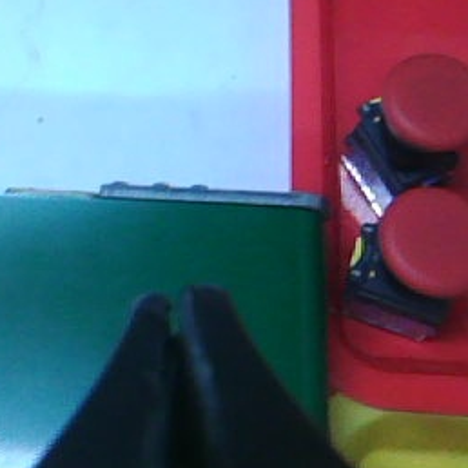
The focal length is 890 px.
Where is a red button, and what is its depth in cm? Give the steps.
Pixel: (436, 104)
Opposite edges: (434, 55), (434, 151)
Size in the image = 151 - 55 = 96 px
Physical size ≈ 3.6 cm
Depth = focal length × physical size / size in the image = 890 × 3.6 / 96 = 33.4 cm
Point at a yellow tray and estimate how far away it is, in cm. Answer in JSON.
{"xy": [407, 452], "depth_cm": 33.3}
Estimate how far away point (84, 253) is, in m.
0.298
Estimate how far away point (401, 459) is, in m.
0.333
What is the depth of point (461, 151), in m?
0.387
